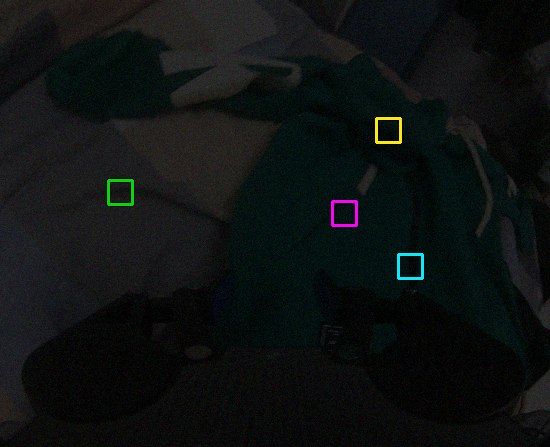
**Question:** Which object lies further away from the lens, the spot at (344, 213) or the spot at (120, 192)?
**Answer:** The spot at (344, 213)

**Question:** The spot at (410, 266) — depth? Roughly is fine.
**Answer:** Approx. 284 mm

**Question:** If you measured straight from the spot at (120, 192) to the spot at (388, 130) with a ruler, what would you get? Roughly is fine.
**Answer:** Approx. 339 mm

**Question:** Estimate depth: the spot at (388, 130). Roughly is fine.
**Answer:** Approx. 323 mm

